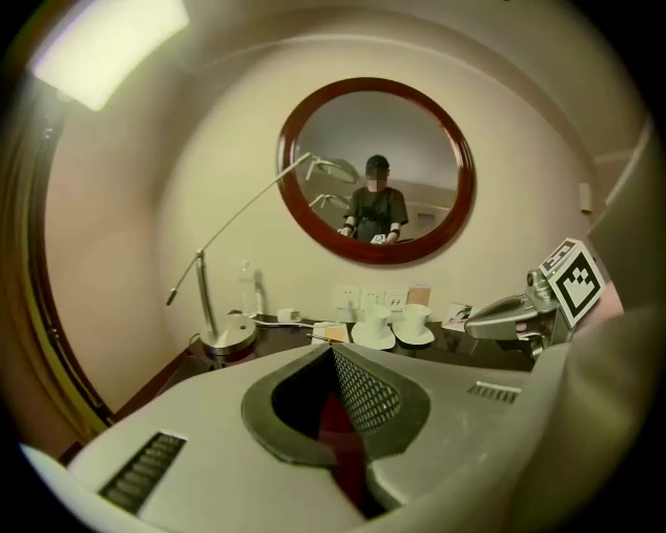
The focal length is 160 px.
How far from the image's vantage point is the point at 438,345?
17.08 inches

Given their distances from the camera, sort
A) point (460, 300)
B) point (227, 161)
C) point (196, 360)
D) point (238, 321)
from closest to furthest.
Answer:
point (196, 360) → point (238, 321) → point (227, 161) → point (460, 300)

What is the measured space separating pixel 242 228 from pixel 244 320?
34.2cm

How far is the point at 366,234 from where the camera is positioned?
0.536 metres

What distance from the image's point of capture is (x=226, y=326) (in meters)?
0.431

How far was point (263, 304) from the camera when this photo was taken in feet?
1.987

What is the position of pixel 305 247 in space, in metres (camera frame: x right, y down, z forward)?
(-0.089, -0.058, 0.563)

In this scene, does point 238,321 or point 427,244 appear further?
point 427,244

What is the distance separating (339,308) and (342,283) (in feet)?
0.329

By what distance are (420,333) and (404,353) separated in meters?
0.129

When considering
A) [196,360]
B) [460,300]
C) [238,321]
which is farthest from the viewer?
[460,300]

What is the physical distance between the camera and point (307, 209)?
530 mm

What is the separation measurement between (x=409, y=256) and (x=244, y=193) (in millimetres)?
669

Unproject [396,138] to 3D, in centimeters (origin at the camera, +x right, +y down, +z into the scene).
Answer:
(25.5, -47.3, 47.9)

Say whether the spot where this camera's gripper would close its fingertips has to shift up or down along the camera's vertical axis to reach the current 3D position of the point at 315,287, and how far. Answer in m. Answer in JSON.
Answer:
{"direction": "down", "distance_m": 0.040}

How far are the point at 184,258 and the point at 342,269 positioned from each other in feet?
2.407

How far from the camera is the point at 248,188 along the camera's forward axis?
0.536 meters

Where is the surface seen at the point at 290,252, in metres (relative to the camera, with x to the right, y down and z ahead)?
(-0.144, -0.040, 0.568)

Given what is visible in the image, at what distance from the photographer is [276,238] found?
0.562 metres

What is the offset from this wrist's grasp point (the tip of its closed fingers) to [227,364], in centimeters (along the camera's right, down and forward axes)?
(-27.2, 20.9, 21.1)

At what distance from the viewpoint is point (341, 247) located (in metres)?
0.540

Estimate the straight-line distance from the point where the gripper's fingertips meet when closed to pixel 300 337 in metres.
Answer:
0.425

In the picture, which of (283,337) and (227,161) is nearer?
(283,337)

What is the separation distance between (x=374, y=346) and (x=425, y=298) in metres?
0.312

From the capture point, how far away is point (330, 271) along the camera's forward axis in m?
0.573

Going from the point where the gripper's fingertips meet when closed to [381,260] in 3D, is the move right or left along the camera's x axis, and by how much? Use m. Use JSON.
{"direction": "right", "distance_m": 0.173}

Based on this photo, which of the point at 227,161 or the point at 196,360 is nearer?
the point at 196,360
